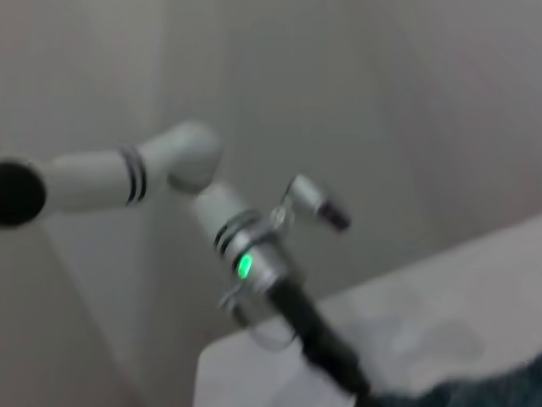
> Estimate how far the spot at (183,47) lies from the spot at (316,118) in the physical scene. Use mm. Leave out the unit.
284
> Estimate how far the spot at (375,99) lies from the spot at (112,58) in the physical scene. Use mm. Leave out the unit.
505
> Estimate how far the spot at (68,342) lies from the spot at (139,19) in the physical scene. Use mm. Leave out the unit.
710
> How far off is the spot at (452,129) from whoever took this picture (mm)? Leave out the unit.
1076
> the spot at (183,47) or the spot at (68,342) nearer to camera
spot at (183,47)
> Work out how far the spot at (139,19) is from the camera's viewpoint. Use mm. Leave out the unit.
1168
